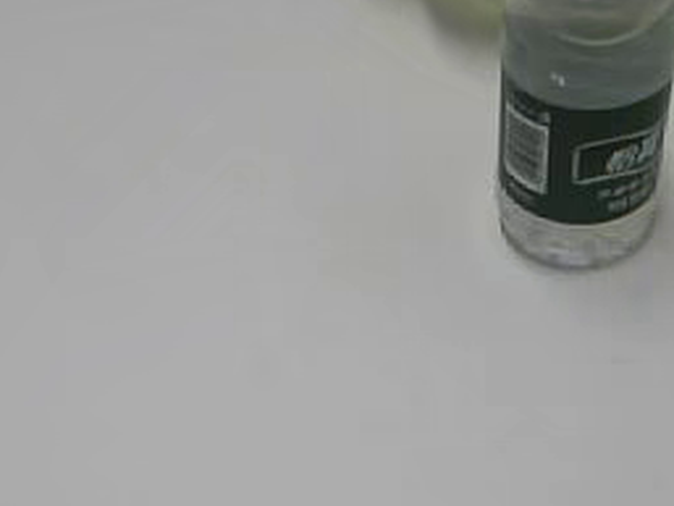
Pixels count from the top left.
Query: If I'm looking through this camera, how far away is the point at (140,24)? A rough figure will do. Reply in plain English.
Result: The camera is separated from the point at (140,24) by 59 centimeters.
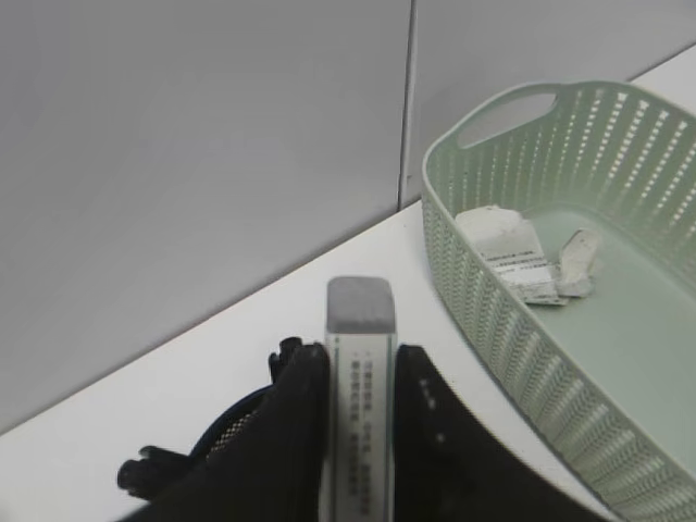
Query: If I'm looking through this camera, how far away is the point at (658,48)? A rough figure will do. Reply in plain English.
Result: The camera is separated from the point at (658,48) by 45 centimeters.
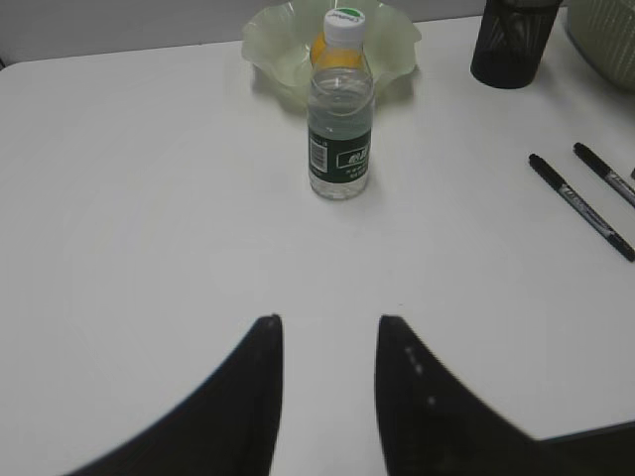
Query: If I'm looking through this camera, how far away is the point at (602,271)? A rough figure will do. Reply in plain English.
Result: The camera is separated from the point at (602,271) by 42 centimeters.
